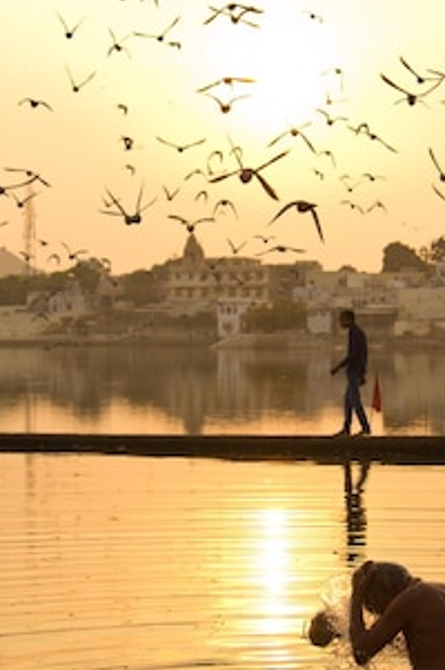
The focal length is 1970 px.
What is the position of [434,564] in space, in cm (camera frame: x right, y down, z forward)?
(154, 166, 1425)

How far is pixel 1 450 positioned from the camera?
24798mm

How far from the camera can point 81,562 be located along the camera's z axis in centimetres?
1471

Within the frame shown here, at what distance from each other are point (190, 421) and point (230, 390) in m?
23.3

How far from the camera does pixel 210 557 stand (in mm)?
14719

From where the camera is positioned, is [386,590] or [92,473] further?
[92,473]

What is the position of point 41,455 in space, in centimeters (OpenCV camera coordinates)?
(-228, 151, 2472)

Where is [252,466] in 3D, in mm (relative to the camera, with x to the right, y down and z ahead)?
(346, 1514, 22682)

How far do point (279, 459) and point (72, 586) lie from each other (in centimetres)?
983

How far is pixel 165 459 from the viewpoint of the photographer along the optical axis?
23.8 meters

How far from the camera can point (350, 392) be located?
23.9m

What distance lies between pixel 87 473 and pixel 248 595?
386 inches

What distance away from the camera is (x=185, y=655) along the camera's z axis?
34.6 feet

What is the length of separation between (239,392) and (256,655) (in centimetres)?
5513

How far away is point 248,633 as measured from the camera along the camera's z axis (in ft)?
36.7

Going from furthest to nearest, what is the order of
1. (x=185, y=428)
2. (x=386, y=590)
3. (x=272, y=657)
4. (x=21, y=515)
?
1. (x=185, y=428)
2. (x=21, y=515)
3. (x=272, y=657)
4. (x=386, y=590)

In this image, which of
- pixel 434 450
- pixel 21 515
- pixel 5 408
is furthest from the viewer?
pixel 5 408

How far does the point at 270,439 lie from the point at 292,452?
0.41 meters

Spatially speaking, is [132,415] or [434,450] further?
[132,415]

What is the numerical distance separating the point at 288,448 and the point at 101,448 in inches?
105

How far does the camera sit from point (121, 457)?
24248mm

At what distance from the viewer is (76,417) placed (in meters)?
46.7

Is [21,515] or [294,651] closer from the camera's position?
[294,651]
